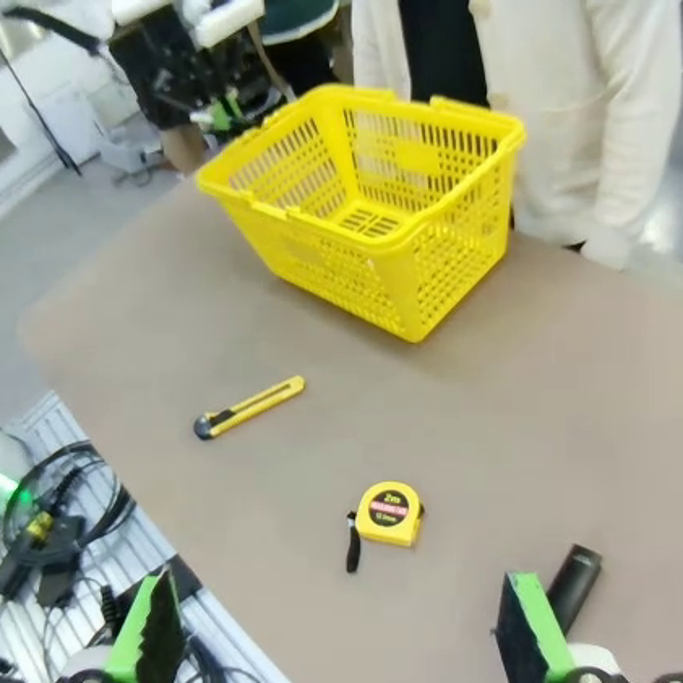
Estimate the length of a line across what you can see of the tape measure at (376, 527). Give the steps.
True span ≈ 6.8 cm
Endpoints: (349, 527), (419, 527)
Span in pixels = 419 - 349 = 70 px
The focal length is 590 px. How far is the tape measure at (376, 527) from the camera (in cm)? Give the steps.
Depth = focal length · true span / span in pixels = 590 · 6.8 / 70 = 57.3 cm
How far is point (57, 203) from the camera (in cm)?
363.5
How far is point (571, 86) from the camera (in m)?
0.620
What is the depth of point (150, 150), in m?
3.302
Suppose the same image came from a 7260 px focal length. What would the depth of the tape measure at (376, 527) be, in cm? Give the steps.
Depth = focal length · true span / span in pixels = 7260 · 6.8 / 70 = 705.3 cm
